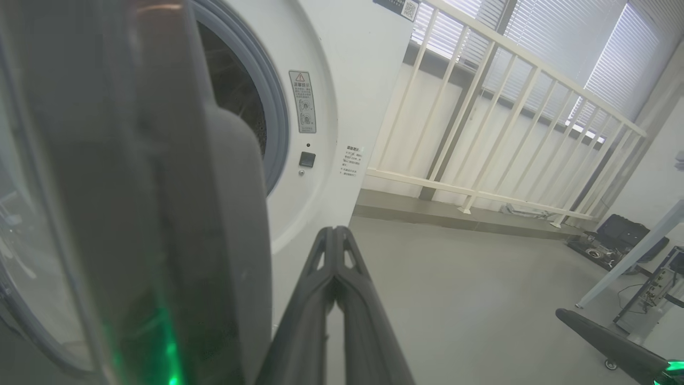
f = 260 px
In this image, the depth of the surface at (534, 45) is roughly 137 cm.
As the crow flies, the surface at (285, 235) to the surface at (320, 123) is 18 cm.
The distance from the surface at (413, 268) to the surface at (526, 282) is 63 cm.
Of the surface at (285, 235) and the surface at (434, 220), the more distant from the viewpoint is the surface at (434, 220).
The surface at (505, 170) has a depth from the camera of 169 cm.
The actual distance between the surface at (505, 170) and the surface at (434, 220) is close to 61 cm.
